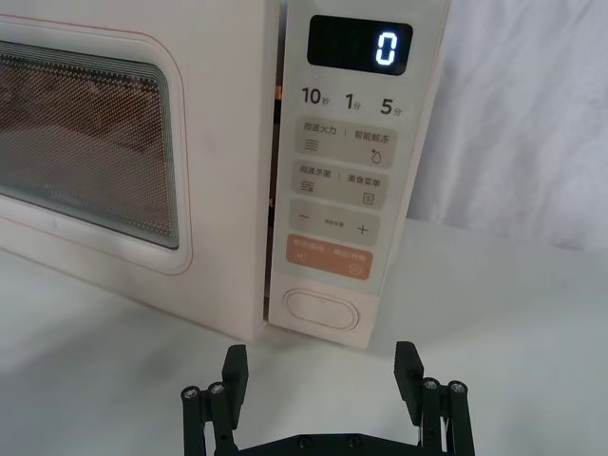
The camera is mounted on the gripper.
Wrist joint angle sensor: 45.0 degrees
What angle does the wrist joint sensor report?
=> 45.0 degrees
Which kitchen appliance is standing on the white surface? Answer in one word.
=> Microwave
Estimate the distance between the camera and the button @ (323, 310). (Unit: centimetres) Round it. Tell me briefly.
=> Roughly 27 centimeters from the viewpoint.
Please report the distance between the lens and the orange key @ (330, 261). (Unit: centimetres) Round it. Tell me briefly.
=> Its depth is about 25 centimeters.
From where the camera is, is the surface at (433, 204) the more distant one compared to the door @ (219, 142)?
=> yes
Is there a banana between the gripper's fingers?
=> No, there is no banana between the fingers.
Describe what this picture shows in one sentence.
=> A pale microwave with its door slightly ajar and a lit display stands on a white surface in front of a white cloth, with two black gripper fingers at the bottom of the view.
